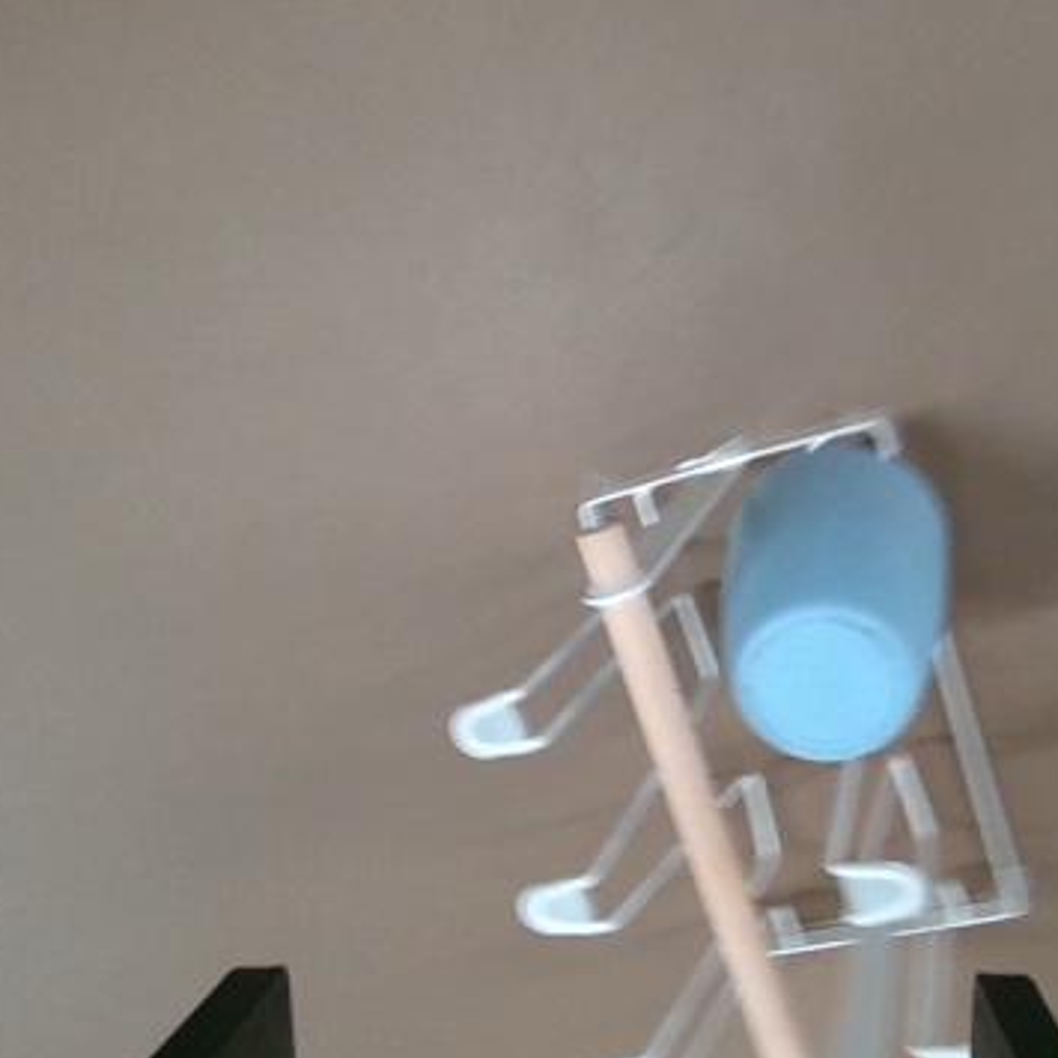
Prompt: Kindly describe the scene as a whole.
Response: A white wire rack with rounded prong tips occupies the lower right of the view, holding a blue cup and accompanied by a pale wooden rod. The background is a plain greyish-brown surface, and the image is somewhat blurred. Two dark gripper fingers are visible at the bottom edge.

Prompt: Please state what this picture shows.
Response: The picture shows a white wire rack with several prongs, a light wooden rod and a blue cup on it, against a plain brownish surface.

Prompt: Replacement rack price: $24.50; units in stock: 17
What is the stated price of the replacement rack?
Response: It is $24.50.

Prompt: Not the length, the width: how wide is the cup at (835,609)? Roughly is fine. Tell me briefly.
Response: 0.07 metres wide.

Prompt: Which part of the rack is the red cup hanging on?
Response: The cup on the rack is blue, not red.

